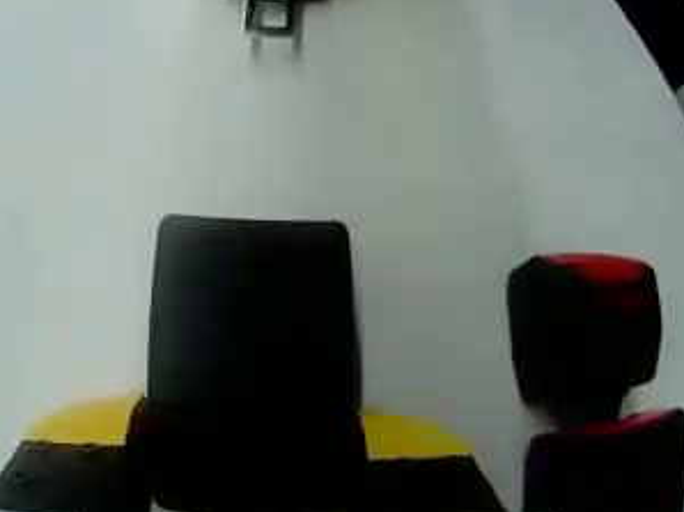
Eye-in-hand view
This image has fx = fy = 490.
Input: How far from the camera would you say the point at 251,272 is in centimeters?
Output: ~11.4 cm.
Input: What is the depth value of the point at 212,198 in centimeters?
Output: ~15.9 cm.
Input: Taking 7 cm as the threshold, is the point at 517,320 beyond it from the camera? Reply YES or NO.
Output: YES.
Input: how far is it the point at 517,320 to the point at 251,272
(Unit: centimeters)
Output: ~8.9 cm.
